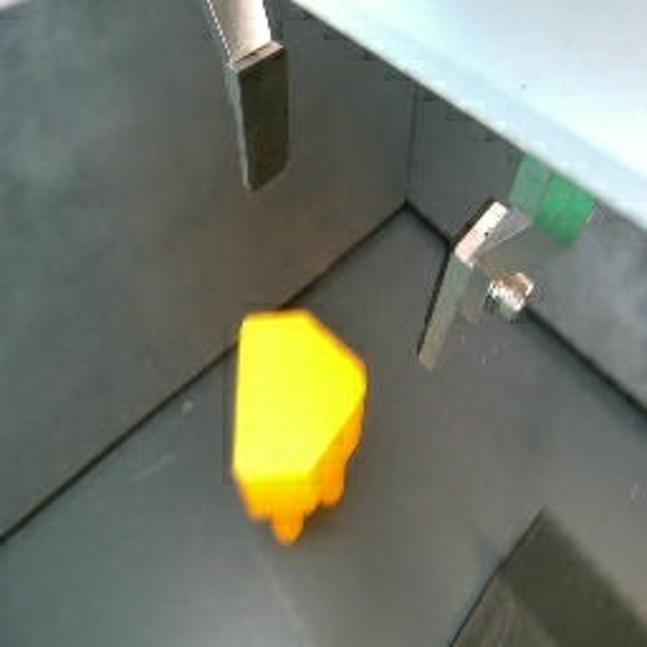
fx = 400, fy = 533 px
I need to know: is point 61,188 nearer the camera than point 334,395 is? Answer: no
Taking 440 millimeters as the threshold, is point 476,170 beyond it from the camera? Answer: no
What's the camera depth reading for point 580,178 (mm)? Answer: 65
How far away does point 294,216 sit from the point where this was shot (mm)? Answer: 326
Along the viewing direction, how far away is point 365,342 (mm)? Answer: 317
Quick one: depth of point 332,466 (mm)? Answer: 184
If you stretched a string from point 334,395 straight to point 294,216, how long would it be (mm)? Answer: 173
